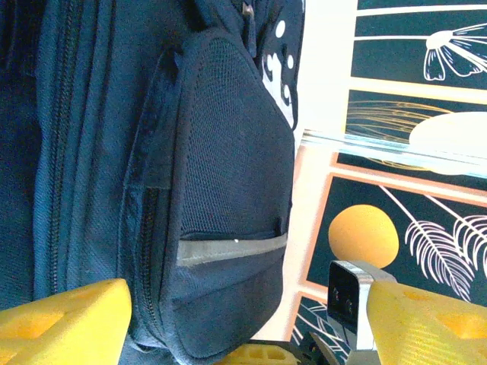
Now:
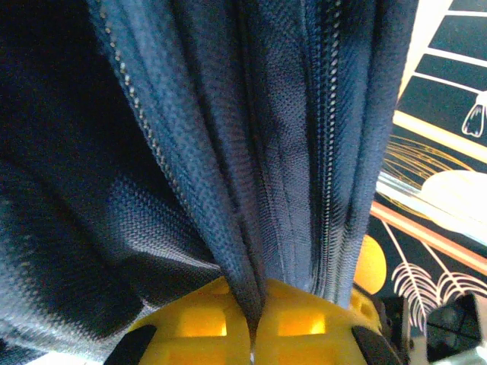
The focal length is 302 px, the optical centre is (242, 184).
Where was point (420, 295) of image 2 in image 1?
[438, 250]
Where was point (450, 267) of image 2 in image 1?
[460, 212]
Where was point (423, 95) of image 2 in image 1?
[373, 56]
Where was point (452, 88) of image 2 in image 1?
[398, 41]
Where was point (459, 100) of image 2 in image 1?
[410, 50]
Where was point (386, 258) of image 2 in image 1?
[394, 223]
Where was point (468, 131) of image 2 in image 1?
[431, 77]
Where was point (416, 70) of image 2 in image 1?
[356, 34]
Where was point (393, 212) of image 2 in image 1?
[388, 173]
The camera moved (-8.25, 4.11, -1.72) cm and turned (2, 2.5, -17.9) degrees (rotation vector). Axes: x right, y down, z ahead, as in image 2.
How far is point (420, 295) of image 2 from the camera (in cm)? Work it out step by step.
Match in image 1: (438, 250)
Lens distortion: small
Corrected for the turn = (438, 250) rotated by (-2, -2.5, 17.9) degrees = (391, 314)
Shift in x = 391 − 420 = -29 px
Pixels from centre = 391 − 242 = 149 px
Depth = (focal length × move right − pixels from centre × move ahead) ÷ shift = (302 × (-8.25) − 149 × (-1.72)) ÷ (-29) = (-2491.5 − (-256.28)) ÷ (-29) = -2235.22 ÷ (-29) = 77.1 cm
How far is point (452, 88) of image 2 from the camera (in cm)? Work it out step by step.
Match in image 1: (398, 41)
Lens distortion: small
Corrected for the turn = (398, 41) rotated by (-2, -2.5, 17.9) degrees = (413, 107)
Shift in x = 413 − 452 = -39 px
Pixels from centre = 413 − 242 = 171 px
Depth = (focal length × move right − pixels from centre × move ahead) ÷ shift = (302 × (-8.25) − 171 × (-1.72)) ÷ (-39) = (-2491.5 − (-294.12)) ÷ (-39) = -2197.38 ÷ (-39) = 56.3 cm
